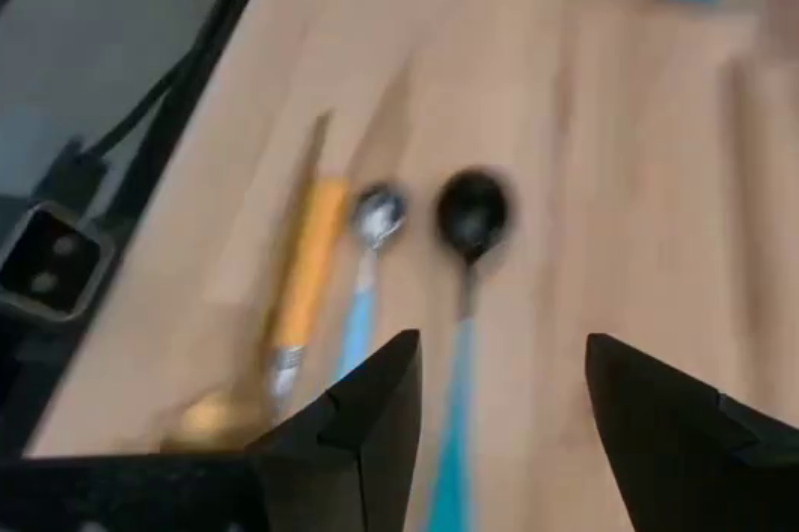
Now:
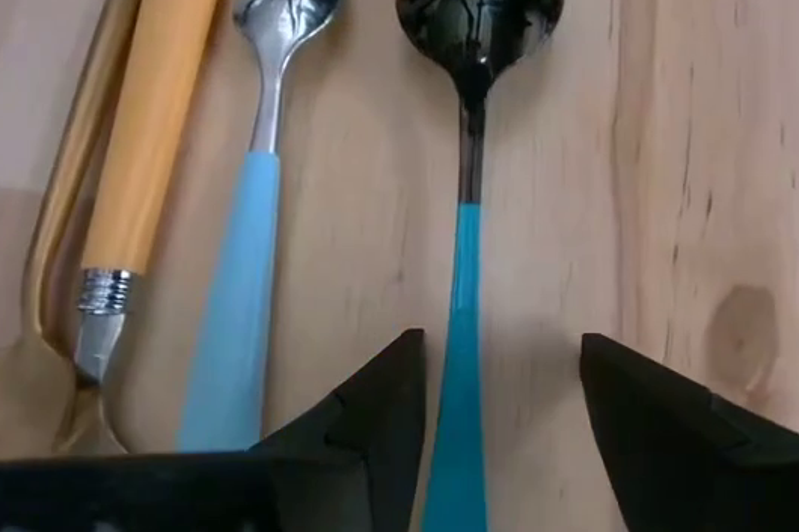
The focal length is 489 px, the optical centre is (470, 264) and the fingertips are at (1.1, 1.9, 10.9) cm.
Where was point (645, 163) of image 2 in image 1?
[556, 304]
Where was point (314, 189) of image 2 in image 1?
[387, 310]
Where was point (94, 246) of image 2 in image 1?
[282, 334]
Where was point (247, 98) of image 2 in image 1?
[356, 262]
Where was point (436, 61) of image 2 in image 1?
[453, 244]
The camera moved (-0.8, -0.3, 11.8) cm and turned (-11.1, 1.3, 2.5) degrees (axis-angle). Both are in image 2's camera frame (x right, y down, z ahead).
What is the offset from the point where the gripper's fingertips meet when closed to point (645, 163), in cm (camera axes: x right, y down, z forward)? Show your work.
Match in image 1: (556, 304)
Lens distortion: small
Without the rotation = (556, 304) rotated by (11.1, -1.3, -2.5) degrees = (544, 205)
Shift in x = 544 − 645 = -101 px
Pixels from centre = 544 − 470 = 74 px
Depth = (focal length × move right − pixels from centre × move ahead) / shift = (489 × (-0.8) − 74 × 11.8) / (-101) = (-391.2 − 873.2) / (-101) = -1264.4 / (-101) = 12.5 cm
Right of the camera = (x − centre x) × depth / focal length = (645 − 470) × 12.5 / 489 = 4.5 cm
Down from the camera = (y − centre y) × depth / focal length = (163 − 264) × 12.5 / 489 = -2.6 cm
Offset = (right, down, depth) − fingertips = (4.5, -2.6, 12.5) − (1.1, 1.9, 10.9) = (3.4, -4.5, 1.6) cm
Between the fingers? no
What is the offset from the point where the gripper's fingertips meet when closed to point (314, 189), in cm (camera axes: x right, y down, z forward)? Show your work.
Match in image 1: (387, 310)
Lens distortion: small
Without the rotation = (387, 310) rotated by (11.1, -1.3, -2.5) degrees = (376, 219)
Shift in x = 376 − 314 = 62 px
Pixels from centre = 376 − 470 = -94 px
Depth = (focal length × move right − pixels from centre × move ahead) / shift = (489 × (-0.8) − (-94) × 11.8) / 62 = (-391.2 − (-1109.2)) / 62 = 718 / 62 = 11.6 cm
Right of the camera = (x − centre x) × depth / focal length = (314 − 470) × 11.6 / 489 = -3.7 cm
Down from the camera = (y − centre y) × depth / focal length = (189 − 264) × 11.6 / 489 = -1.8 cm
Offset = (right, down, depth) − fingertips = (-3.7, -1.8, 11.6) − (1.1, 1.9, 10.9) = (-4.8, -3.7, 0.7) cm
Between the fingers? no
